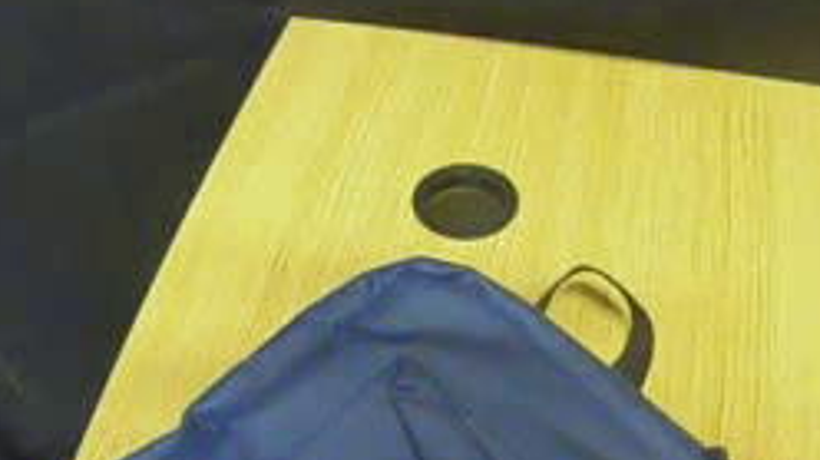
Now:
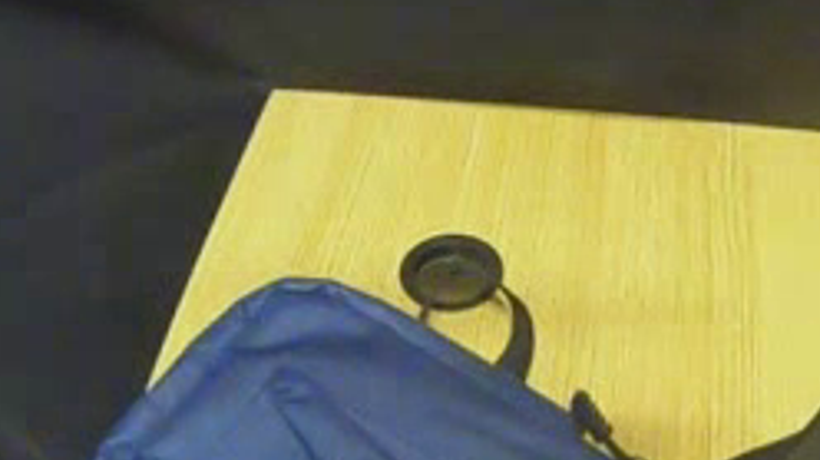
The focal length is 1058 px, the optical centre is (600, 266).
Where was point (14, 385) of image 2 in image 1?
[2, 312]
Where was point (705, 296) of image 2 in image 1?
[721, 244]
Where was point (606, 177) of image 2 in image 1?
[626, 121]
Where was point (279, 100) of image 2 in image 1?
[297, 26]
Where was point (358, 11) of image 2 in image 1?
out of view
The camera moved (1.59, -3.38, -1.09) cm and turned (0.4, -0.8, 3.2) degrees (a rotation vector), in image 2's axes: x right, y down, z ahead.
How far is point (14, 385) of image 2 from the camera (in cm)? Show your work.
Match in image 1: (2, 312)
Lens distortion: too large to triangulate
Estimated depth: about 72.4 cm
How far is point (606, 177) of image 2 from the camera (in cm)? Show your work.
Match in image 1: (626, 121)
Lens distortion: too large to triangulate
Estimated depth: about 63.5 cm
